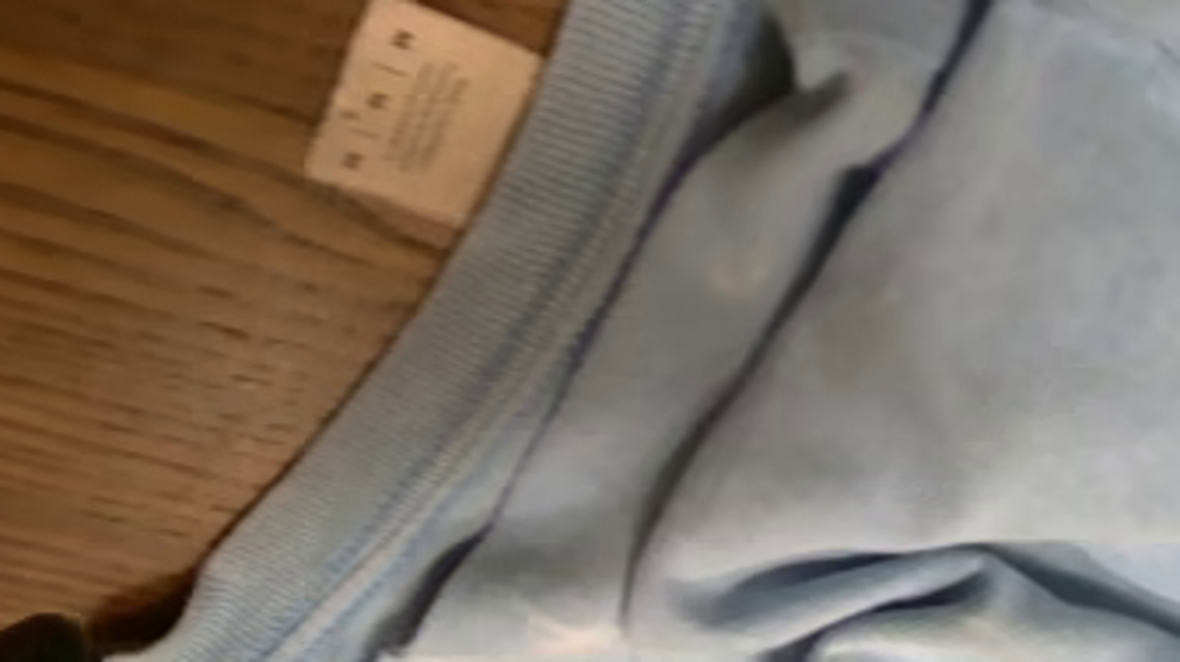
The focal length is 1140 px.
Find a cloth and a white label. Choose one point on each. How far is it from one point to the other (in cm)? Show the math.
Cloth: pixel (1174, 323), depth ≈ 14.7 cm
White label: pixel (435, 85), depth ≈ 14.6 cm
Gap across the image ≈ 10.0 cm
Depth gap = 14.7 - 14.6 = 0.1 cm
Distance = √(gap across the image² + depth gap²) = √(10.0² + 0.1²) = 10.0 cm
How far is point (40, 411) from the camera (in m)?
0.166
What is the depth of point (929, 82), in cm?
13.4
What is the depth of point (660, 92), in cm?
14.6
